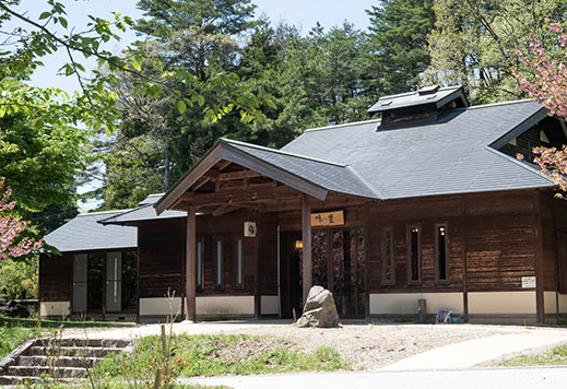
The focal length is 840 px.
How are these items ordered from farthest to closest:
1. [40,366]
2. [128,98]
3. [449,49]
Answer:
[128,98], [449,49], [40,366]

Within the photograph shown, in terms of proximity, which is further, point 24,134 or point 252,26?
point 252,26

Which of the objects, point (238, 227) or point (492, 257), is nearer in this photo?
point (492, 257)

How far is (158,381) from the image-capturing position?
8076 mm

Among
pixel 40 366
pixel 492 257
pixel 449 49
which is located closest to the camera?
pixel 40 366

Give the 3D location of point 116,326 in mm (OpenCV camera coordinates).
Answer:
(-4419, 3487, 22351)

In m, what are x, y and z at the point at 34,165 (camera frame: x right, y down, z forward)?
(-7.26, -0.84, 24.80)

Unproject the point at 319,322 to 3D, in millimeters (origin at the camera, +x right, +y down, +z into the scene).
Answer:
(780, 2774, 18063)

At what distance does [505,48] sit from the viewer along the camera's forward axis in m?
37.2

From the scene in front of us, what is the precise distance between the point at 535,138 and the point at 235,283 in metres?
10.3

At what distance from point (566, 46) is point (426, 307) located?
7.37 meters

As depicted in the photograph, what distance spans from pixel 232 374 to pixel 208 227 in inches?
461

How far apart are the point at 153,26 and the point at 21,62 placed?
43.2 metres

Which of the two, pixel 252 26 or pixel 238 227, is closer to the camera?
pixel 238 227

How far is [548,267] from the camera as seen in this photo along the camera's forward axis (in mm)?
20617

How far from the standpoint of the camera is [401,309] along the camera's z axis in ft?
71.5

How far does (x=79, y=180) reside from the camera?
53.7 metres

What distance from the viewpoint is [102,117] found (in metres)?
9.02

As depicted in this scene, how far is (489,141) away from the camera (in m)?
23.0

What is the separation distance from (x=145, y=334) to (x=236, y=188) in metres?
5.85

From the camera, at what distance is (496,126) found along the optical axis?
79.6 ft

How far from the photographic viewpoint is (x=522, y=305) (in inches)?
799

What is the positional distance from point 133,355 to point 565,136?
58.0 feet
